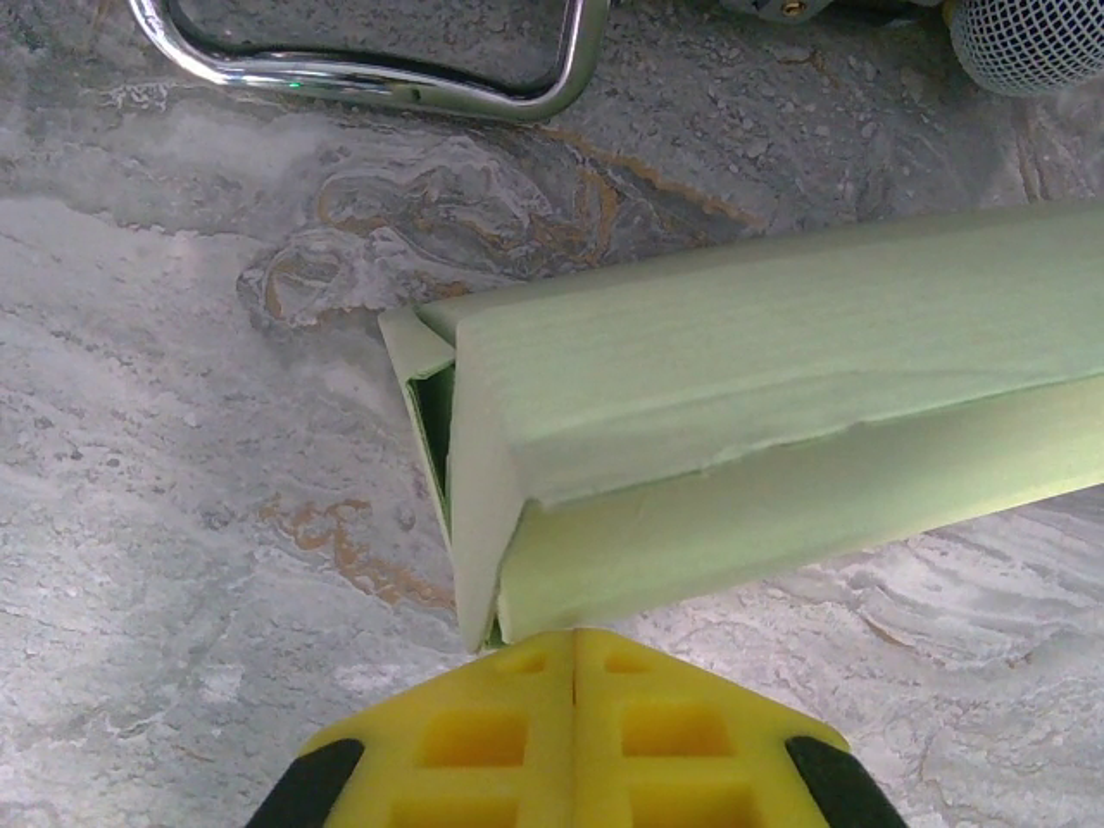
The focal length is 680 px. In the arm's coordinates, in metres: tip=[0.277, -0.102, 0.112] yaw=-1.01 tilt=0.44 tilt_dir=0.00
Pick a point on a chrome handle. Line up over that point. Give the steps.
Chrome handle: at (373, 78)
Where the gripper would land: (481, 514)
Gap right in the image ≈ -0.027 m
Gap up in the image ≈ 0.111 m
Image right, in the arm's axes = (cos(yaw), sin(yaw)) = (cos(-1.01), sin(-1.01)) = (0.532, -0.847)
Image up, in the arm's axes = (-sin(yaw), cos(yaw)) = (0.847, 0.532)
Move = gap right × image right + gap up × image up = -0.027 × (0.532, -0.847) + 0.111 × (0.847, 0.532) = (0.080, 0.082) m
Target = tip + move = (0.277, -0.102) + (0.080, 0.082) = (0.357, -0.020) m
Distance to move = √(0.080² + 0.082²) = 0.115 m
Lined up before moving (within 0.02 m)? 0.115 ≥ 0.02, so no
